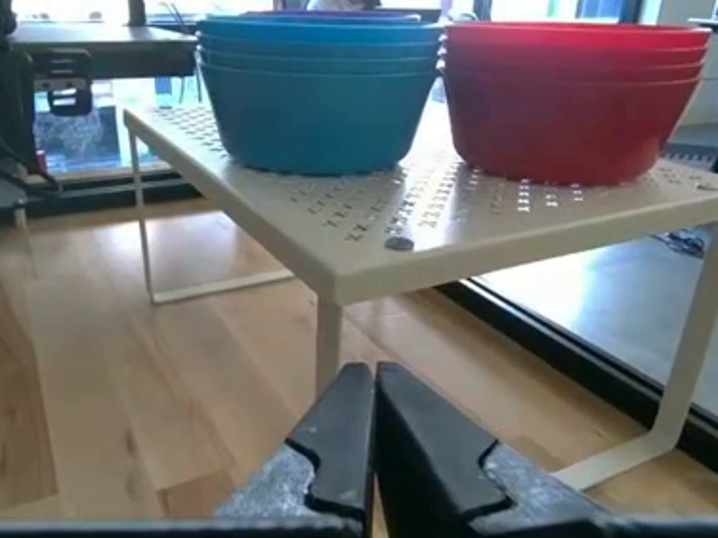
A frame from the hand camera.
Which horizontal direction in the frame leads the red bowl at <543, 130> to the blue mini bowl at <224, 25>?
left
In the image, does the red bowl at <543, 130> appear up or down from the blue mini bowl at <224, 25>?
down
